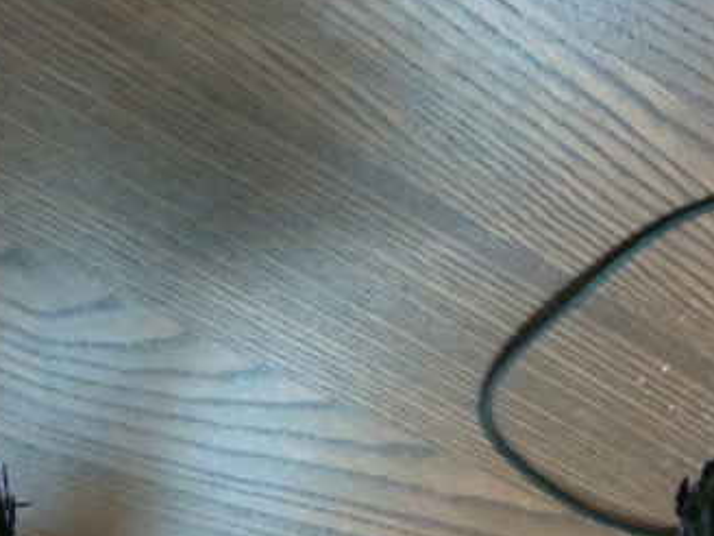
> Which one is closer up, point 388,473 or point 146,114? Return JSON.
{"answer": "point 146,114"}
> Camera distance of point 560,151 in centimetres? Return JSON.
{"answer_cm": 25.0}
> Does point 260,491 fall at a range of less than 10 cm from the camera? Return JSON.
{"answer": false}
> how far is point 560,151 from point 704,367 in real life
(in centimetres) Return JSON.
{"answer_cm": 11.4}
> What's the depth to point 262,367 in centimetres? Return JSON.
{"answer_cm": 27.8}
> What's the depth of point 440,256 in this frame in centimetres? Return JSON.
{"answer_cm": 26.3}
